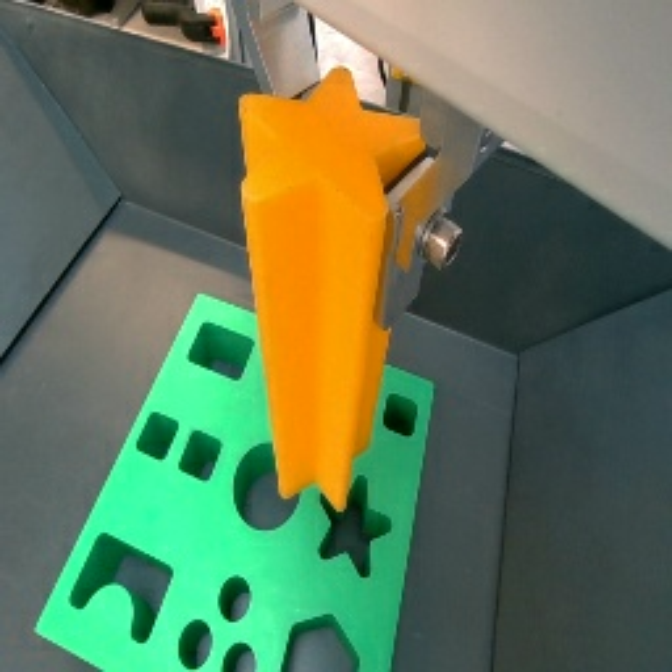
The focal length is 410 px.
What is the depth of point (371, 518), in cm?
32.0
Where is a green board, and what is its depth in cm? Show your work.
Location: (190, 557)
Endpoints: (115, 467), (402, 578)
Size in the image = √((402 − 115)² + (578 − 467)²) = 308 px
True size ≈ 22.6 cm
Distance from the camera = focal length × true size ÷ size in the image = 410 × 22.6 ÷ 308 = 30.1 cm
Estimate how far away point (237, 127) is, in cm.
40.8
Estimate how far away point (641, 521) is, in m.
0.280
